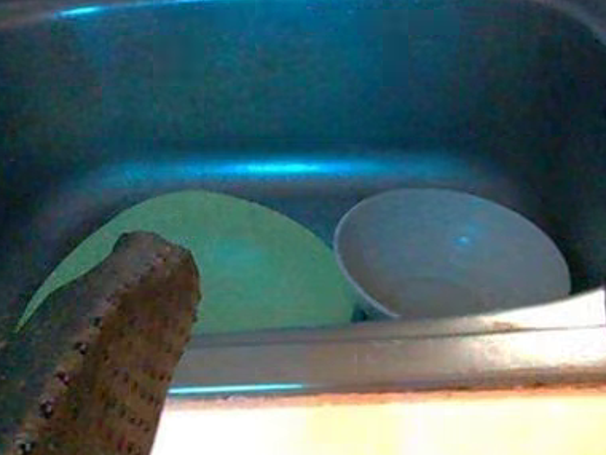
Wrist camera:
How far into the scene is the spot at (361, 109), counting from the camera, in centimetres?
54.0 cm

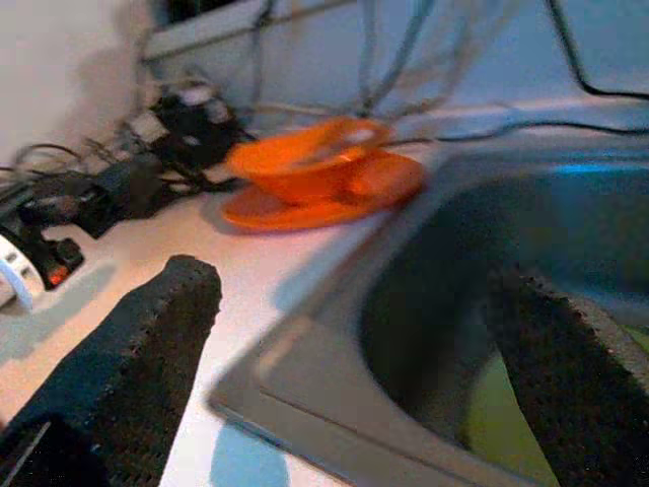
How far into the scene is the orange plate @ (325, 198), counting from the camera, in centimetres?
43.8 cm

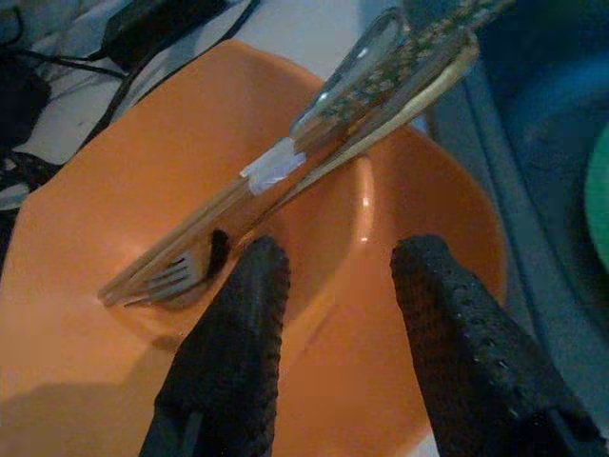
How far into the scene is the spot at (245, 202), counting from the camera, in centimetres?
15.1 cm

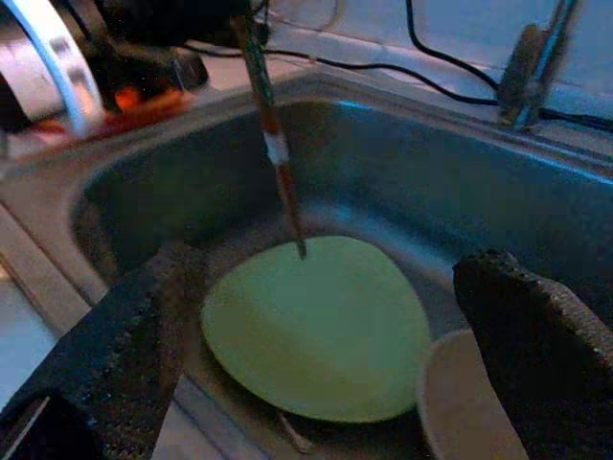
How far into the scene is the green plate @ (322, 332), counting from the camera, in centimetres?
37.5 cm

